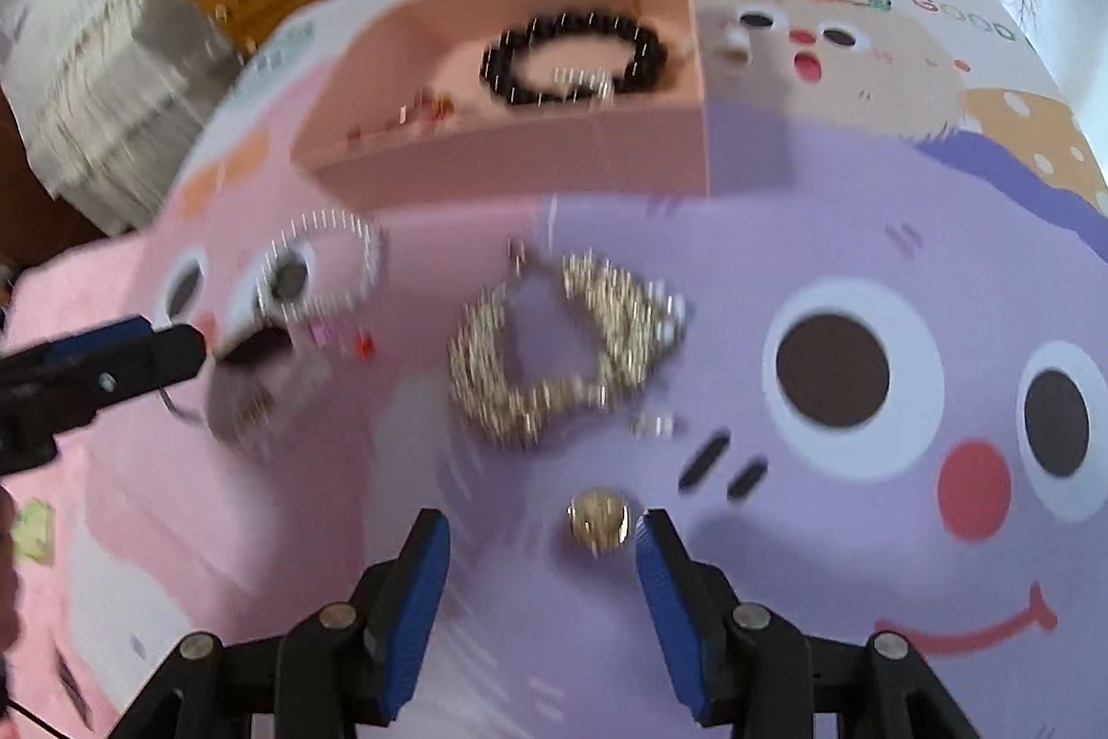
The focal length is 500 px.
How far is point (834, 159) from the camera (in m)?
0.155
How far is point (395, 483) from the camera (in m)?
0.173
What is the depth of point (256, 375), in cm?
21.2
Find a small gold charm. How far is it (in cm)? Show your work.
Position in the image: (596, 515)
Edge pixels: (598, 489), (598, 556)
Apparent size = 556 - 489 = 67 px
True size ≈ 2.1 cm
Depth = focal length × true size / apparent size = 500 × 2.1 / 67 = 15.7 cm
